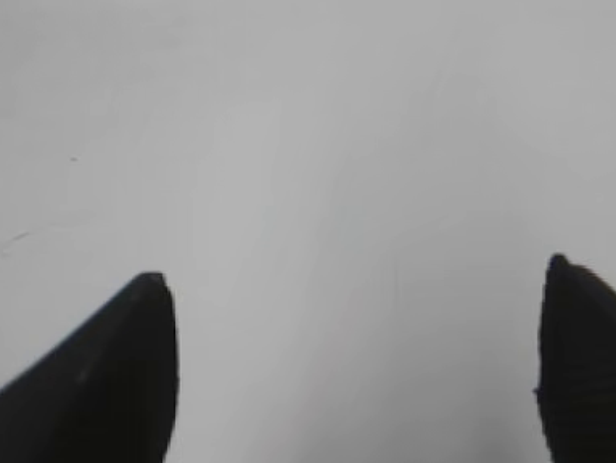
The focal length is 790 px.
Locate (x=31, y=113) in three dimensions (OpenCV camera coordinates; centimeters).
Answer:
(-14.5, -6.3, 42.6)

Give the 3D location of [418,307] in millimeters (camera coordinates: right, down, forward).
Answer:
(51, 35, 365)

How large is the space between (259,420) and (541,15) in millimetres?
284

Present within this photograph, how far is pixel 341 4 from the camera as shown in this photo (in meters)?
0.464

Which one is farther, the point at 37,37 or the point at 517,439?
the point at 37,37

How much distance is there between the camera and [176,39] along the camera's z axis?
0.452 m

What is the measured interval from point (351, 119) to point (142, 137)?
11.0cm

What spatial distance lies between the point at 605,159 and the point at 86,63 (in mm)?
287

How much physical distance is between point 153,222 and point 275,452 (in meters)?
0.125

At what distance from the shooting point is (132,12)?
1.523 feet

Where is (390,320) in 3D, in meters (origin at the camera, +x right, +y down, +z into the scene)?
(0.037, 0.040, 0.363)

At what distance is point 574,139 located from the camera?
16.12 inches

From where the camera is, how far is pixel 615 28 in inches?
17.63

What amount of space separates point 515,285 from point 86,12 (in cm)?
29.1

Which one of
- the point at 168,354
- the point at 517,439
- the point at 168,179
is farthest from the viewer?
the point at 168,179

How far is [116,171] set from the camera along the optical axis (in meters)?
0.406

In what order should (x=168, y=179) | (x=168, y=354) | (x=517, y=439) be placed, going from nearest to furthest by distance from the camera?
(x=168, y=354) < (x=517, y=439) < (x=168, y=179)

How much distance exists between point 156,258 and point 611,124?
0.810 ft

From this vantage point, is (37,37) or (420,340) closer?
(420,340)

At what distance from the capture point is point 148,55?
0.446 m

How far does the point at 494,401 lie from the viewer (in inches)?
13.52

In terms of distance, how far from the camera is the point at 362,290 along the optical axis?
1.214 ft
